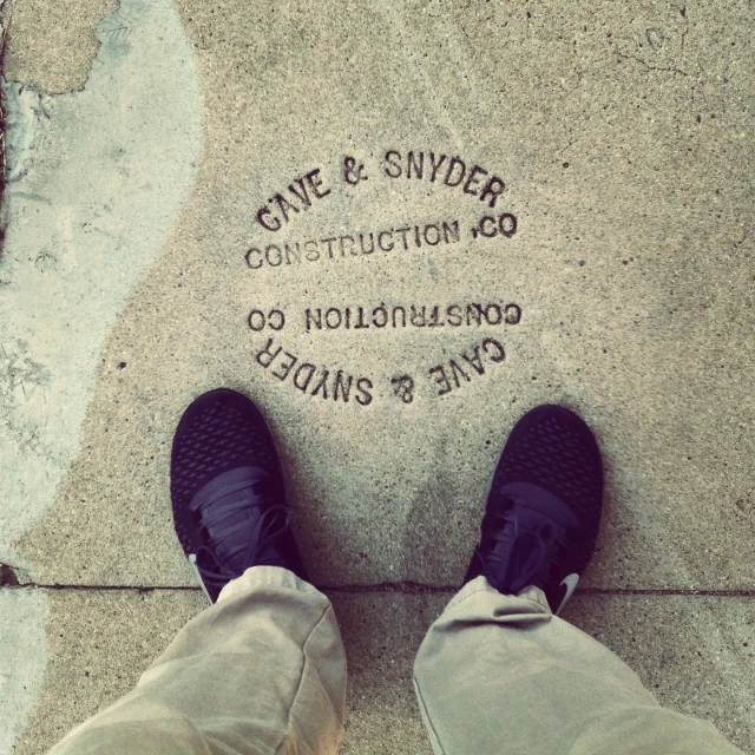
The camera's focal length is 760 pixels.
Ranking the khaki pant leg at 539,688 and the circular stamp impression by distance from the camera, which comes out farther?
The circular stamp impression

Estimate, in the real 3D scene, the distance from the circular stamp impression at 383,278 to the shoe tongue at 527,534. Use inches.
10.9 inches

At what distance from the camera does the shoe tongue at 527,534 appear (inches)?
27.5 inches

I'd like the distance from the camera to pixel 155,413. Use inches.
29.5 inches

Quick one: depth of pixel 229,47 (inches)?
29.2 inches

